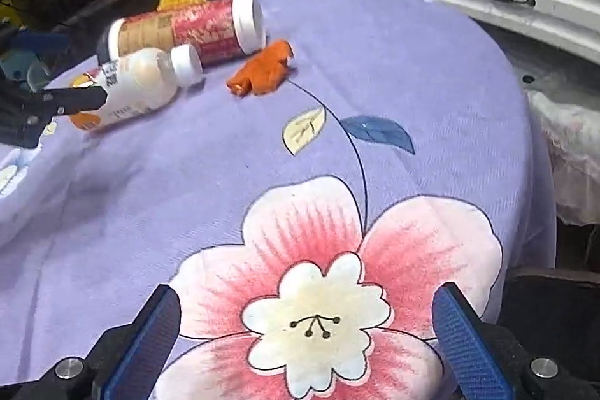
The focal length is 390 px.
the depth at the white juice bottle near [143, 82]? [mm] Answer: 327 millimetres
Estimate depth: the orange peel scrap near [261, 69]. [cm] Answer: 32.0 centimetres
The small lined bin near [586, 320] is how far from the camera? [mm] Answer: 304 millimetres
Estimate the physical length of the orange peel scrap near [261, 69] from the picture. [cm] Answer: 6.0 centimetres
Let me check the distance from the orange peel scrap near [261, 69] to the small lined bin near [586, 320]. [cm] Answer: 39.9 centimetres
